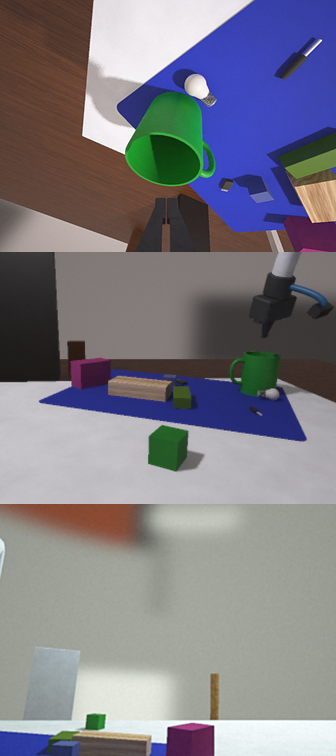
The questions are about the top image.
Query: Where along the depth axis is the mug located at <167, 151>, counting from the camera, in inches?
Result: Looks like 9.3 in.
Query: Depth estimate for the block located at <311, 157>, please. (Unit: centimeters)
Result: About 21.6 cm from the camera.
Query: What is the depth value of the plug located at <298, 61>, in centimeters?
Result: About 16.3 cm from the camera.
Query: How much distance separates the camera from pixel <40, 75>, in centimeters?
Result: It's 113.2 cm away.
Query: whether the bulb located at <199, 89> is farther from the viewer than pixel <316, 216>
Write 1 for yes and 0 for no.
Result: 0
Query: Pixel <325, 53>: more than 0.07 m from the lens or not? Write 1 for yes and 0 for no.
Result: 1
